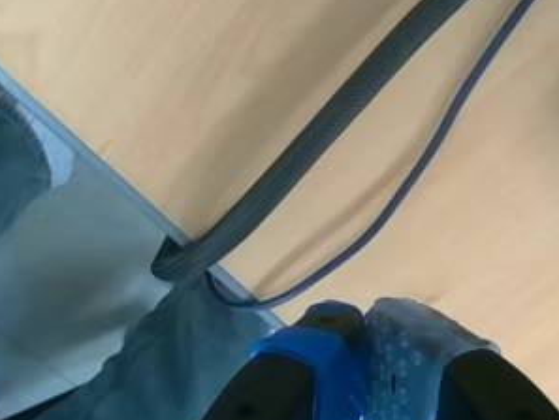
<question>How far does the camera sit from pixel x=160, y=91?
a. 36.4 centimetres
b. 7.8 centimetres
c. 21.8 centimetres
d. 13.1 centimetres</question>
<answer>a</answer>
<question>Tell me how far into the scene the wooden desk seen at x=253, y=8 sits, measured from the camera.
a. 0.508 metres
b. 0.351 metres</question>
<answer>b</answer>
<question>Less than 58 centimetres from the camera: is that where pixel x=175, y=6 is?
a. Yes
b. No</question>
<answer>a</answer>
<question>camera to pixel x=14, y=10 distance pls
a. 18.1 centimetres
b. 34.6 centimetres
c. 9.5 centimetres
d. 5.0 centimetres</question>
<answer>b</answer>
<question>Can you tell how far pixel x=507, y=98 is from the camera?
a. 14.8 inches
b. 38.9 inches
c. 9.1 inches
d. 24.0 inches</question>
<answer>a</answer>
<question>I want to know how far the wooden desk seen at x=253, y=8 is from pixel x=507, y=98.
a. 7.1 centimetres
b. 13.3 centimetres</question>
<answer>b</answer>
